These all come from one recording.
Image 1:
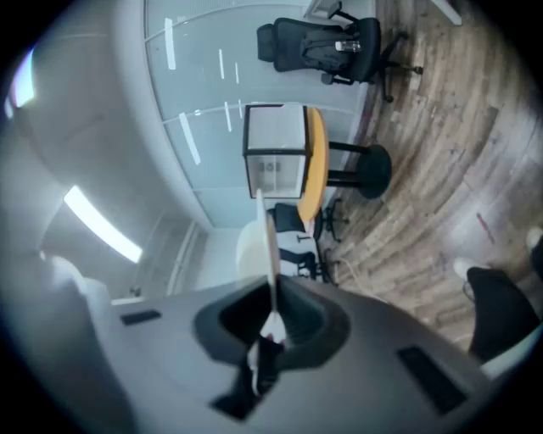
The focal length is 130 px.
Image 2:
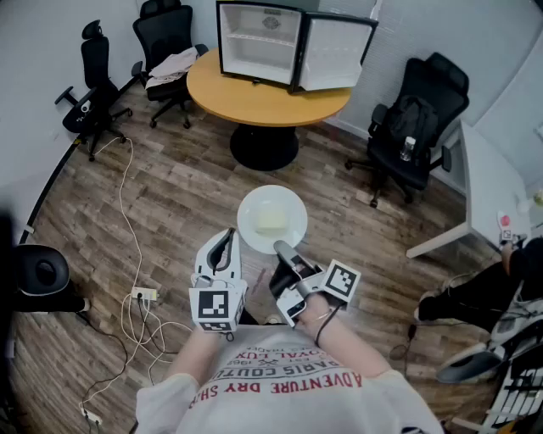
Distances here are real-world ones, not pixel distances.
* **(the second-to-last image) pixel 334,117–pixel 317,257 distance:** 227.1 cm
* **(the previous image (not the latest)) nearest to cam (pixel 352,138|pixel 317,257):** pixel 352,138
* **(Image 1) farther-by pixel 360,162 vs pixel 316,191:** 43.4 cm
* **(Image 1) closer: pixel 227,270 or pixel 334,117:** pixel 334,117
